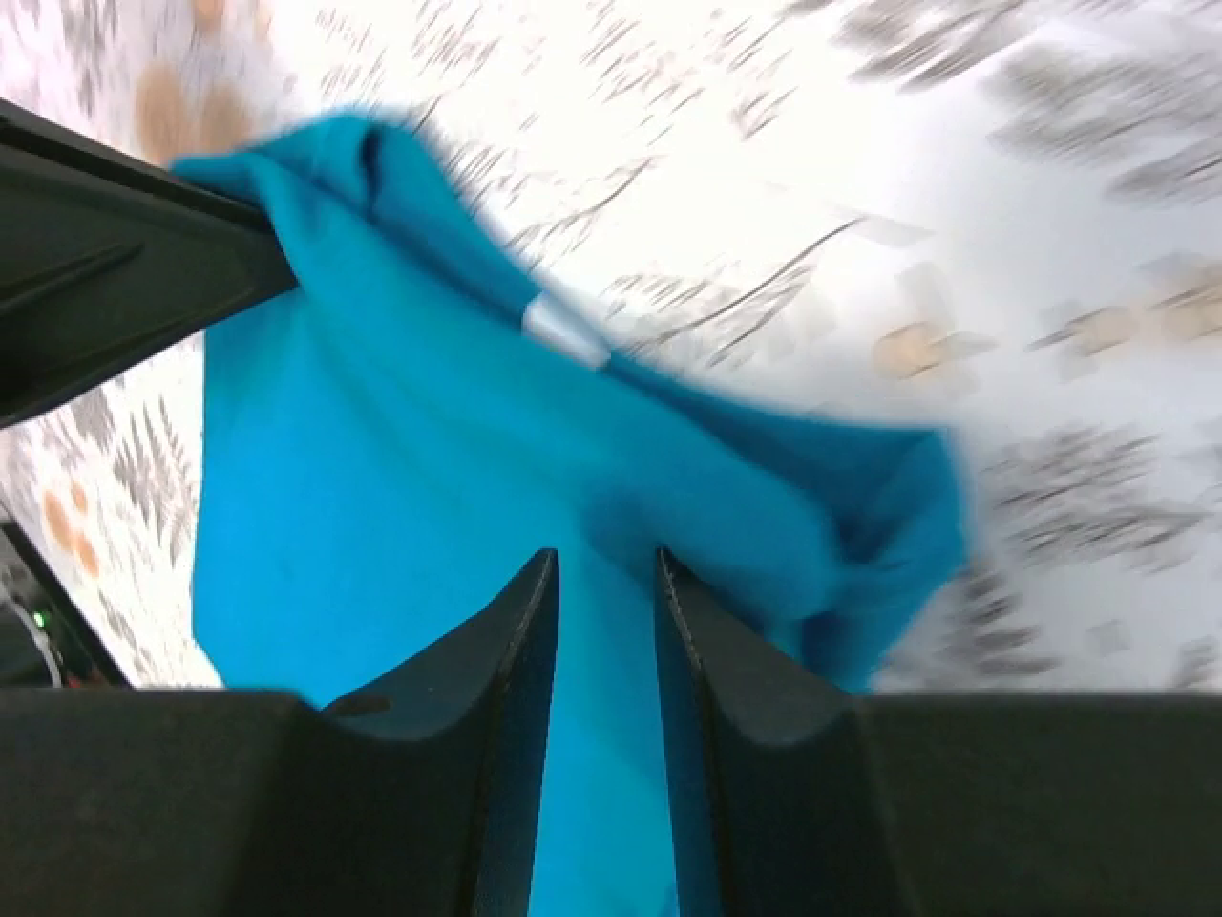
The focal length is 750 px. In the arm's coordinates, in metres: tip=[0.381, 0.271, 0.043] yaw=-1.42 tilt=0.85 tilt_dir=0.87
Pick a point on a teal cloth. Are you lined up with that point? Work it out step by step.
Teal cloth: at (396, 444)
Spot straight below the gripper: (632, 549)
Error right in the image ≈ -0.076 m
Error up in the image ≈ 0.012 m
Image right, in the arm's axes = (cos(yaw), sin(yaw)) = (cos(-1.42), sin(-1.42)) = (0.150, -0.989)
Image up, in the arm's axes = (-sin(yaw), cos(yaw)) = (0.989, 0.150)
Move = error right × image right + error up × image up = -0.076 × (0.150, -0.989) + 0.012 × (0.989, 0.150) = (0.000, 0.077) m
Target = tip + move = (0.381, 0.271) + (0.000, 0.077) = (0.381, 0.348) m
Distance to move = √(0.000² + 0.077²) = 0.077 m
Lined up (within 0.02 m)? 0.077 ≥ 0.02, so no
